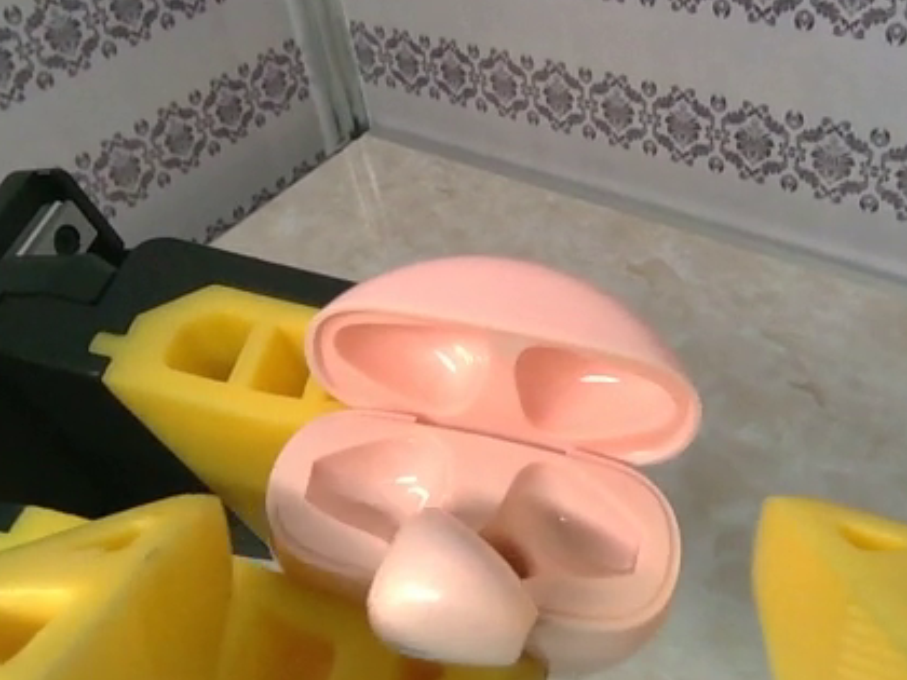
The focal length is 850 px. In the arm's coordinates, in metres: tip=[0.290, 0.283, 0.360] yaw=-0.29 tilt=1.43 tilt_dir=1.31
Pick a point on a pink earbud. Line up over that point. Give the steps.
Pink earbud: at (445, 586)
Spot straight below the gripper: (492, 542)
Error right in the image: about -0.003 m
Error up in the image: about -0.011 m
Image right, in the arm's axes = (cos(yaw), sin(yaw)) = (cos(-0.29), sin(-0.29)) = (0.958, -0.286)
Image up, in the arm's axes = (-sin(yaw), cos(yaw)) = (0.286, 0.958)
Move = error right * image right + error up * image up = -0.003 * (0.958, -0.286) + (-0.011) * (0.286, 0.958) = (-0.006, -0.010) m
Target = tip + move = (0.290, 0.283) + (-0.006, -0.010) = (0.284, 0.273) m
Distance to move = sqrt((-0.006)^2 + (-0.010)^2) = 0.012 m
Already lined up (within 0.02 m)? 0.012 < 0.02, so yes
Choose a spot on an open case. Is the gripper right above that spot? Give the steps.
Open case: at (508, 363)
Spot straight below the gripper: (492, 542)
Error right in the image: about 0.003 m
Error up in the image: about 0.017 m
Image right, in the arm's axes = (cos(yaw), sin(yaw)) = (cos(-0.29), sin(-0.29)) = (0.958, -0.286)
Image up, in the arm's axes = (-sin(yaw), cos(yaw)) = (0.286, 0.958)
Move = error right * image right + error up * image up = 0.003 * (0.958, -0.286) + 0.017 * (0.286, 0.958) = (0.008, 0.015) m
Target = tip + move = (0.290, 0.283) + (0.008, 0.015) = (0.298, 0.298) m
Distance to move = sqrt(0.008^2 + 0.015^2) = 0.017 m
Lined up (within 0.02 m)? 0.017 < 0.02, so yes
